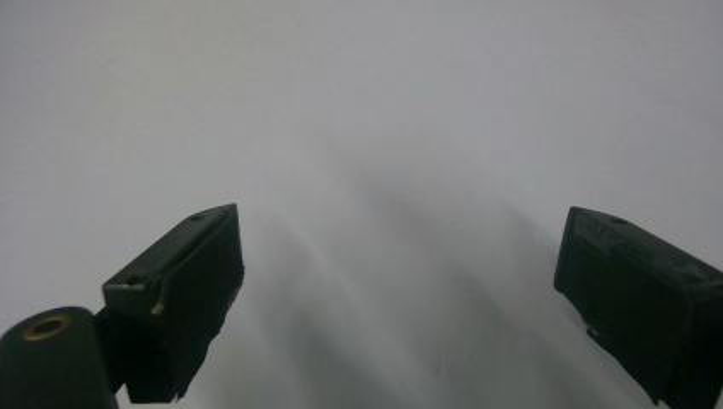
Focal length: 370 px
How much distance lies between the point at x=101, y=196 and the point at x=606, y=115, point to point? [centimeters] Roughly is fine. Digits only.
21
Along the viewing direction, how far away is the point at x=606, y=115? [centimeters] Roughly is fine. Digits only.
16
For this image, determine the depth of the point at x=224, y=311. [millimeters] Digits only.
82
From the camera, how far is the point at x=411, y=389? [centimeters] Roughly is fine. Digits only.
11
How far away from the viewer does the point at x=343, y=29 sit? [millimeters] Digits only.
196
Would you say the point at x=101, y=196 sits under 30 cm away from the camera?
Yes
